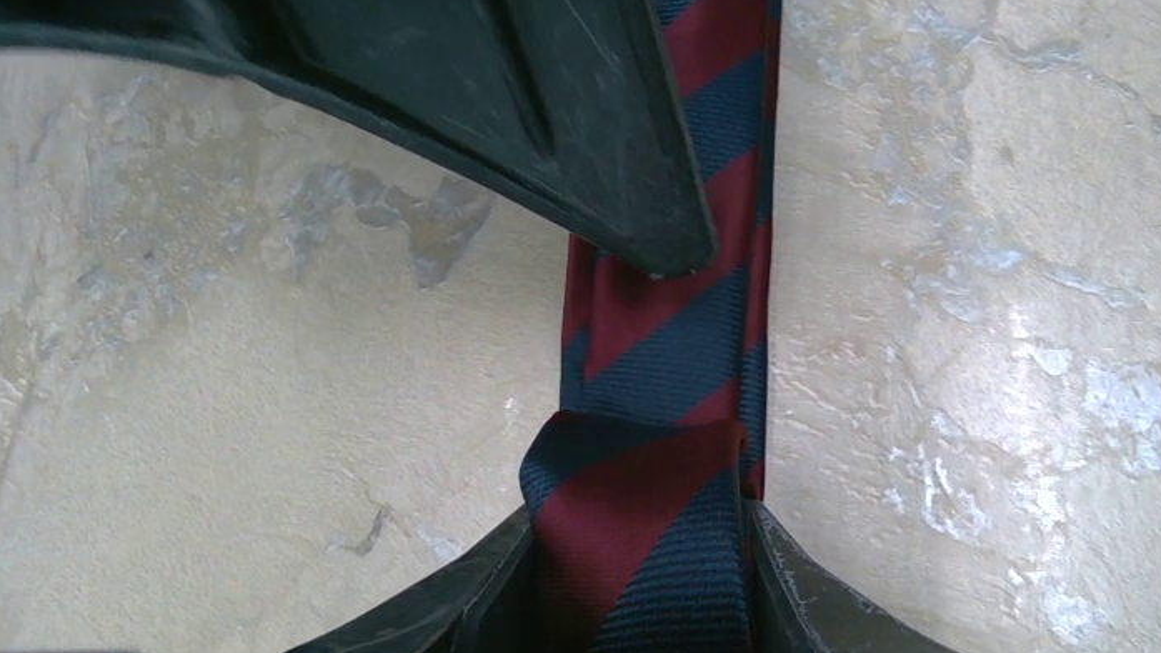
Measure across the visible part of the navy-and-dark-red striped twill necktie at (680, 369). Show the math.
Real size ≈ 4.5 cm
Edges: (562, 365), (765, 372)
Size in pixels = √((765 - 562)² + (372 - 365)²) = 203 px
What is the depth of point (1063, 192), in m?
0.165
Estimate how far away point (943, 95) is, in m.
0.175
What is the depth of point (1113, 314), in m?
0.156
